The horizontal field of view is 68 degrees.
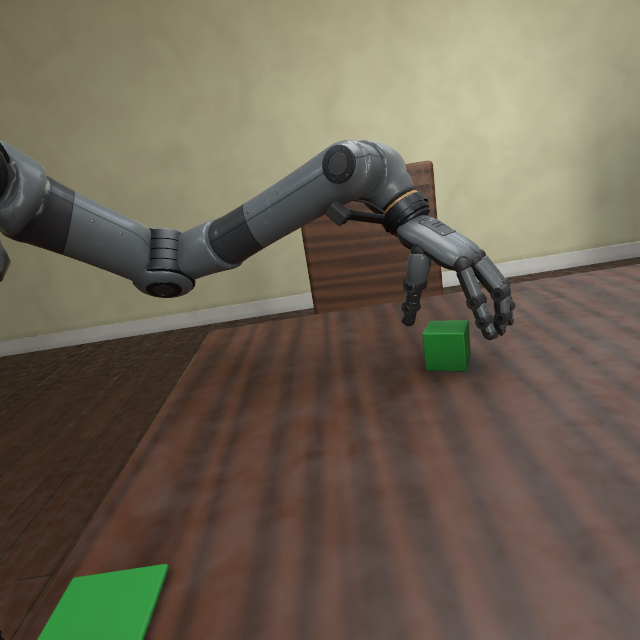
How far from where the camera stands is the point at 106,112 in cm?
344.9

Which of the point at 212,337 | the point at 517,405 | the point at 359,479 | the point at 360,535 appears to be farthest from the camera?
the point at 212,337

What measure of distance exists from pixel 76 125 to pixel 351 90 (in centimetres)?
204.5

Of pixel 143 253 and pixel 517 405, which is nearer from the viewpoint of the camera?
pixel 517 405

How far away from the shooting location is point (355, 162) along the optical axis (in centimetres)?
53.6

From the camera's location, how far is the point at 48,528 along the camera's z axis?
161.5 cm

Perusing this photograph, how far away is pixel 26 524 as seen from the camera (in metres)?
1.655

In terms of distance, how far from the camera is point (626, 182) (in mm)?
3713

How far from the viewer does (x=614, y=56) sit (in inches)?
135.91

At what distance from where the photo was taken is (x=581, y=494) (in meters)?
0.344

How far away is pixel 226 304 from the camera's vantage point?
388.9cm

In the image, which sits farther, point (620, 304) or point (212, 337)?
point (212, 337)

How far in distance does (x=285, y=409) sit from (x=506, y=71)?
12.368 ft

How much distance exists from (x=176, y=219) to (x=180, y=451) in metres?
3.464

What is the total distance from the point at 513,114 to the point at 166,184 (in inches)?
105.81

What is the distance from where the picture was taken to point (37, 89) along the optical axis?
3.391 metres

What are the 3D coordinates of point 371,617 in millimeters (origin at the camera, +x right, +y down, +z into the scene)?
(30, 174, 275)

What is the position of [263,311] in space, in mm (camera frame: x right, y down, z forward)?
(-464, -70, 3854)

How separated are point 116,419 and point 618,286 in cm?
227.3

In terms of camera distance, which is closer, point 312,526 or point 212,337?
point 312,526

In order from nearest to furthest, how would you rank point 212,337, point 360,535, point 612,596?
point 612,596 < point 360,535 < point 212,337

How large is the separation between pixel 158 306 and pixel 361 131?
2.130 meters

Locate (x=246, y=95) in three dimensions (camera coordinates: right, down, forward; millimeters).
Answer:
(-539, -1648, 3447)
